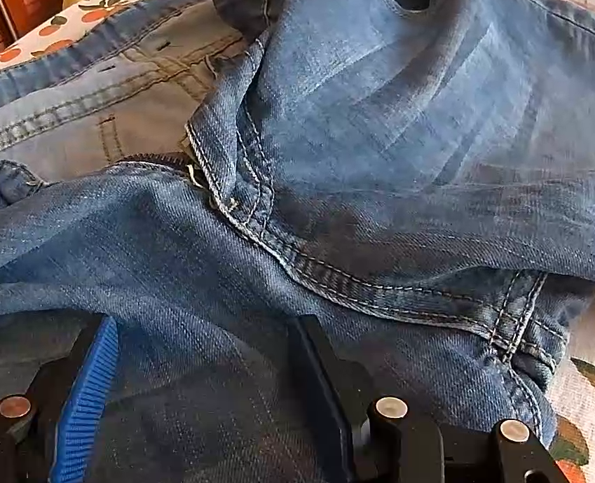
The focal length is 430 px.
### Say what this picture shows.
A pair of blue denim jeans lies crumpled on a fruit-patterned cloth, with black and blue gripper jaws at the bottom of the view.

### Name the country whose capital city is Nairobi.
Nairobi is the capital of Kenya.

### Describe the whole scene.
Worn blue jeans with visible seams and an open fly fill most of the view. They rest on a pale cloth printed with orange fruit and green leaves. Dark gripper jaws, one with a ribbed blue pad, reach in from the bottom edge.

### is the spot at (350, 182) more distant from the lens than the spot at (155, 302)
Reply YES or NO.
YES.

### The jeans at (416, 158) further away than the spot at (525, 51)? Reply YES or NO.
NO.

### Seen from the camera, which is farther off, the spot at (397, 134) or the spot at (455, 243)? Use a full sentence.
Of the spot at (397, 134) and the spot at (455, 243), the camera is farther from the spot at (397, 134).

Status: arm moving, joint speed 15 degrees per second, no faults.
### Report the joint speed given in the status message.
15 degrees per second

